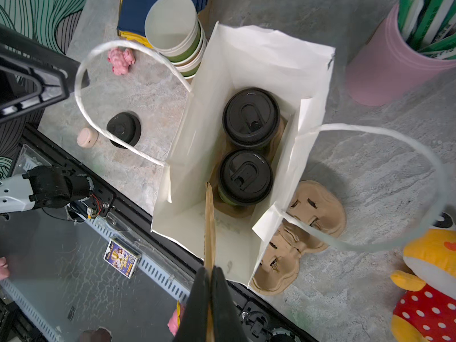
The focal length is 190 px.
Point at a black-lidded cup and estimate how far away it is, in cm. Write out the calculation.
Pixel: (247, 179)
Endpoints: (245, 205), (246, 149)
Span in pixels = √((246 − 245)² + (205 − 149)²) = 56 px
Actual span ≈ 8.2 cm
Distance = focal length × actual span ÷ span in pixels = 190 × 8.2 ÷ 56 = 27.8 cm
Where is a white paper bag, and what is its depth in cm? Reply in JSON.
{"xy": [252, 56], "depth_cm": 21.1}
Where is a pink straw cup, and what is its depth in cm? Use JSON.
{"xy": [387, 69], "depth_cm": 26.6}
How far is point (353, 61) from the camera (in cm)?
35.7
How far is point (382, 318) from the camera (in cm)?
36.2
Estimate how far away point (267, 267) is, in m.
0.386
